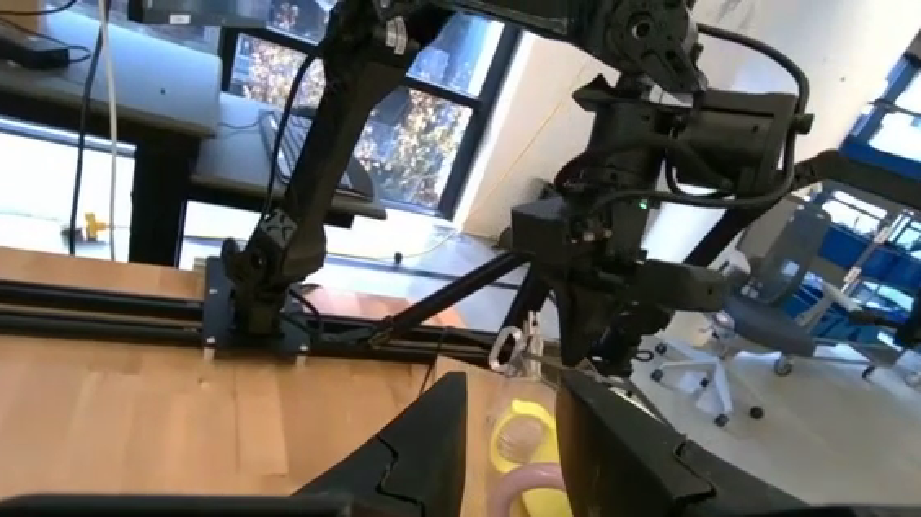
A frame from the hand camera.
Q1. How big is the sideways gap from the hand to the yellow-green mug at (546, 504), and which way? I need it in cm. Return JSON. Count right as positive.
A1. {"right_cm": 4.4}

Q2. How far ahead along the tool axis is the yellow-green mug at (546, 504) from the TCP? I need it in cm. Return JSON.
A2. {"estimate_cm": 17.9}

